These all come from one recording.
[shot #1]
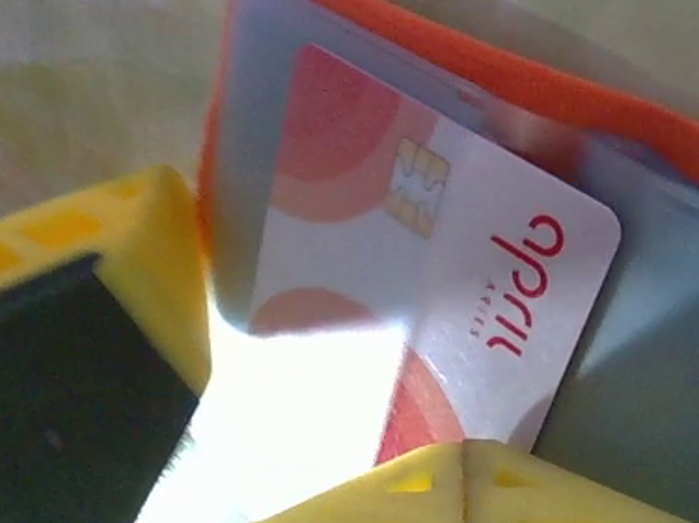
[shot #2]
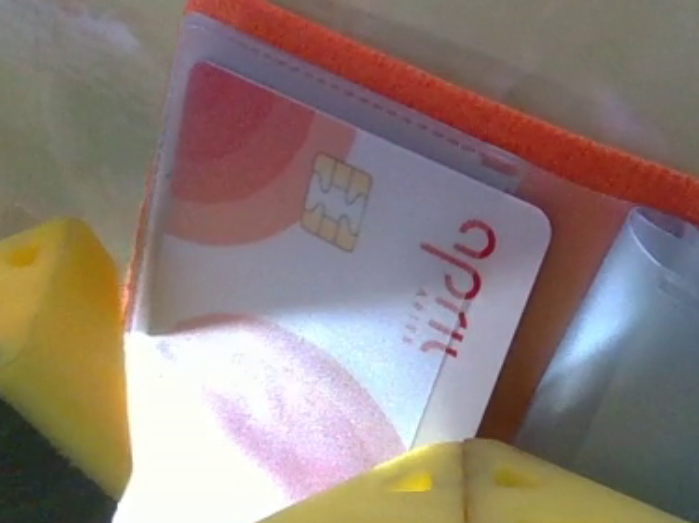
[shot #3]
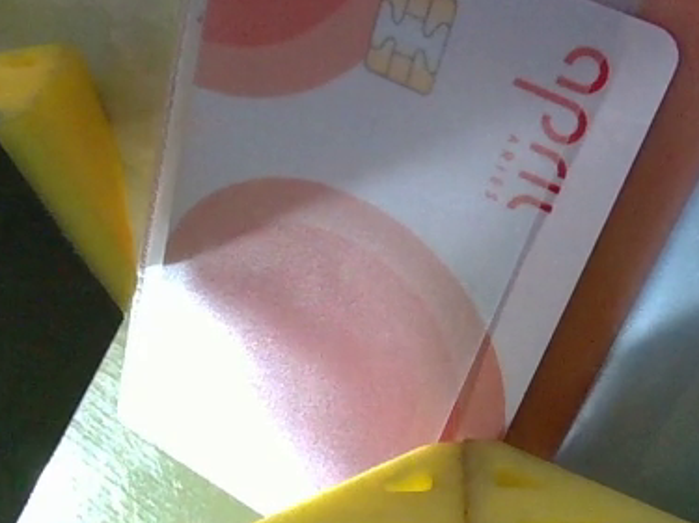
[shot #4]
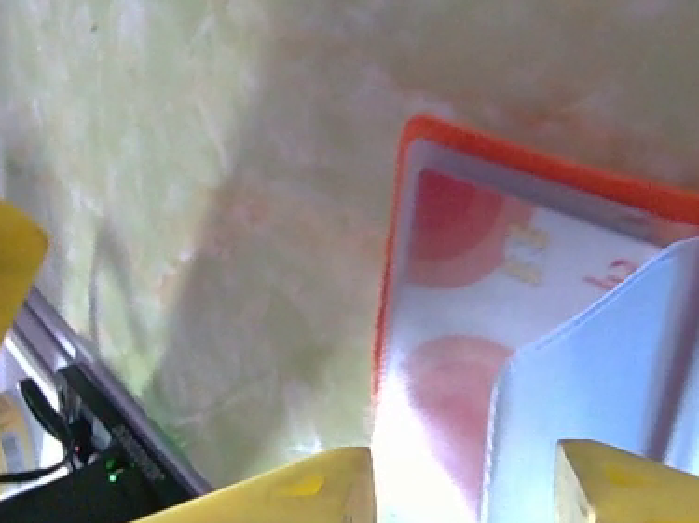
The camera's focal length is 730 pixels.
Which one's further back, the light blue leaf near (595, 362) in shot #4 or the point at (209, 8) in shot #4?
the point at (209, 8) in shot #4
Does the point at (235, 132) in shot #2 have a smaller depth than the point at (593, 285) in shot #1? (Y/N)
N
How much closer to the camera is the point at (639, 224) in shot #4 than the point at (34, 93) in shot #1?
6.6 centimeters
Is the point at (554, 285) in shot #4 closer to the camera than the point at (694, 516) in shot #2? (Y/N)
N
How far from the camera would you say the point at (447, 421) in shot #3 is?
9.7 centimeters
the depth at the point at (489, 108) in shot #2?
8.7 centimeters
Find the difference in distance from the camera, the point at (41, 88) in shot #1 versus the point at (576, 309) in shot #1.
9.5 centimeters
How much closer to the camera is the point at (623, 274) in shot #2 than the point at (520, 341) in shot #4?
6.3 centimeters
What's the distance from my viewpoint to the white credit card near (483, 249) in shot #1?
9.5 centimeters
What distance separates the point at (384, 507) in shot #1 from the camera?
7.6 centimeters
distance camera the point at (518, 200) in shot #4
13.5 centimeters
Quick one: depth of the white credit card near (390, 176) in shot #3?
8.9 centimeters
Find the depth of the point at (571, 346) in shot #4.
13.2 centimeters
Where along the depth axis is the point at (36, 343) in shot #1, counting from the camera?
10.5 centimeters
